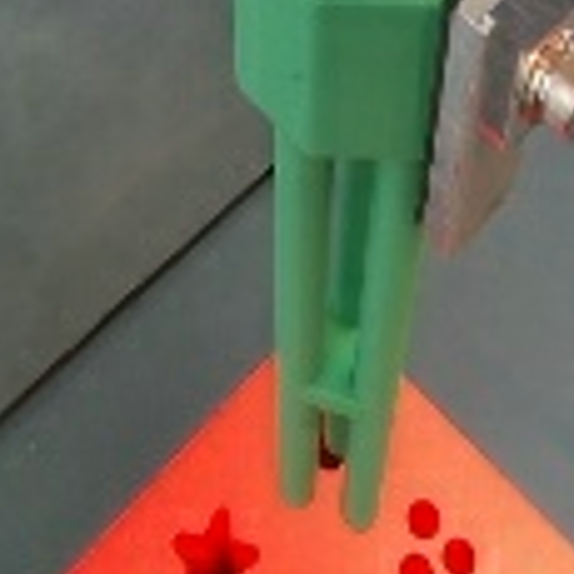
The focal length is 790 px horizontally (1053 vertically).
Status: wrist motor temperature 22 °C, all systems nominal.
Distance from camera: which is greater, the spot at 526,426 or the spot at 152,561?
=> That's the spot at 526,426.
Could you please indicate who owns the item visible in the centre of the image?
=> The photo does not reveal its owner.
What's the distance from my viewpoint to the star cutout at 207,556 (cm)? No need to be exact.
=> Roughly 36 centimetres from the viewpoint.
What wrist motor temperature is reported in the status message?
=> 22 °C
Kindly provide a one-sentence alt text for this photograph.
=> A green pronged object is positioned above an orange-red surface bearing a star shape and several rounded shapes, with a grey background.
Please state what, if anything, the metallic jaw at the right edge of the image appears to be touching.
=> It appears to be touching the side of a green object with long prongs.
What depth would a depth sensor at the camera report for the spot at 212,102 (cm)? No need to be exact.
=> The depth is 48 centimetres.
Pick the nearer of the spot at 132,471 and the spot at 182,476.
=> The spot at 182,476 is in front.
